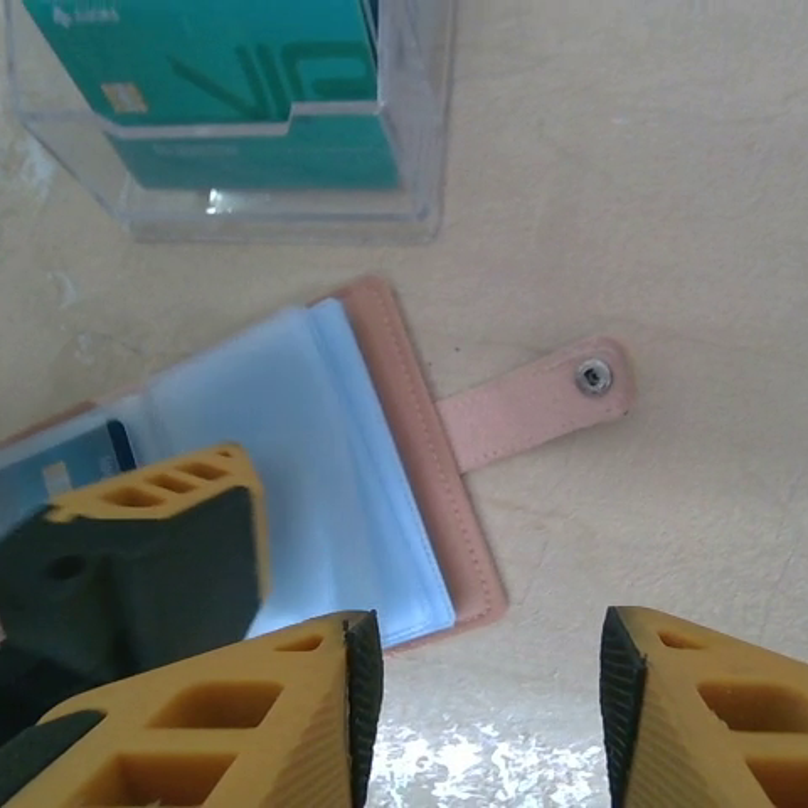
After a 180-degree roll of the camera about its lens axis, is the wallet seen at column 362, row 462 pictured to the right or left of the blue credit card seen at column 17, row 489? left
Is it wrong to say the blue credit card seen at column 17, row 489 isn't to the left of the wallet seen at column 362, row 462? yes
